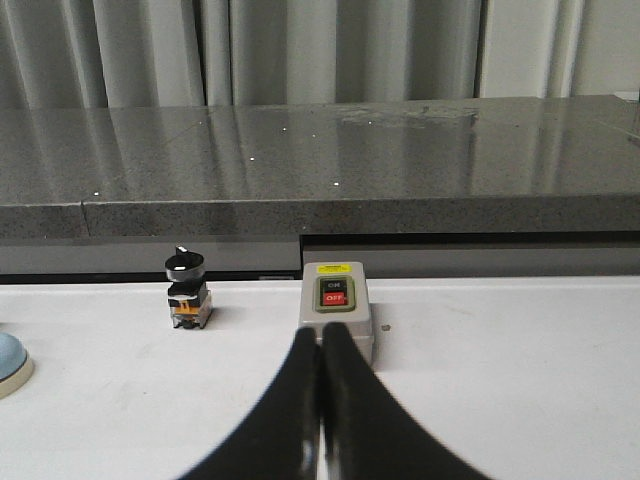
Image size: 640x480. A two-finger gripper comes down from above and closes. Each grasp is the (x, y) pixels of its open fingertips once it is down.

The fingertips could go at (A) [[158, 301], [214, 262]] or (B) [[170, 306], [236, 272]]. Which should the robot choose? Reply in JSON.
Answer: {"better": "A", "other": "slips"}

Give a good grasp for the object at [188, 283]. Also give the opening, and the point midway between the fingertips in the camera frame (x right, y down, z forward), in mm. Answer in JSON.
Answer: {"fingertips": [[155, 285], [217, 274]], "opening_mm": 56, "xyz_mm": [-120, 48, 457]}

